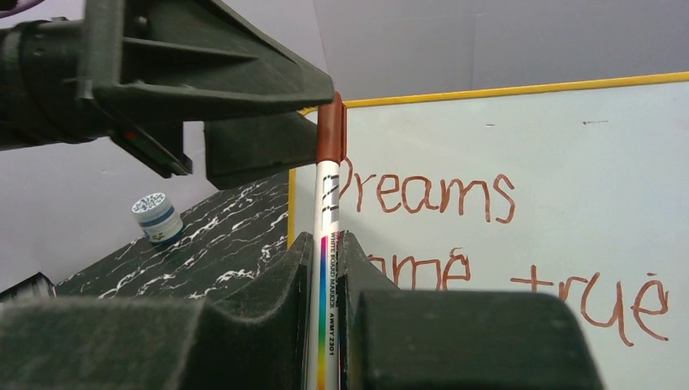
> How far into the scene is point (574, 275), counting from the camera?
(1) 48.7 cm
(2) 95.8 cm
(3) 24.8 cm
3
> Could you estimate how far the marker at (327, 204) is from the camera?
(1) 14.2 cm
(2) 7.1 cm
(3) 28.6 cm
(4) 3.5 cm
1
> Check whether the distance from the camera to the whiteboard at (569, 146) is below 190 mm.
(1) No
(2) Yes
1
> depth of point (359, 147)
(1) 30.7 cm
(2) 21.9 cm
1
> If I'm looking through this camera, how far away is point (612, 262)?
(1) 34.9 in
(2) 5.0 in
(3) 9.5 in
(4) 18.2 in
3
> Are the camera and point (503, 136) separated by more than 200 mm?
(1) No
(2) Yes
2
